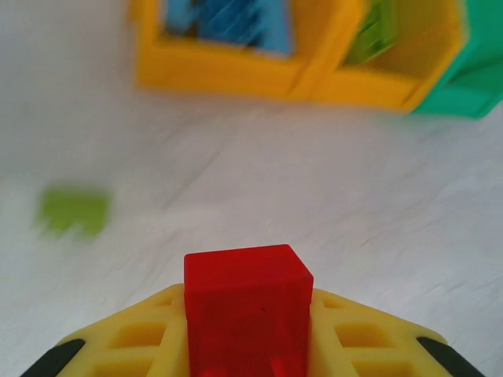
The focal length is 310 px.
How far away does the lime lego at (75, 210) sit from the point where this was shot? Approximately 17.9 centimeters
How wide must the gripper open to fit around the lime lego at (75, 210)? Approximately 2.4 centimeters
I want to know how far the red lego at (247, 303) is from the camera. Approximately 7.3 centimeters
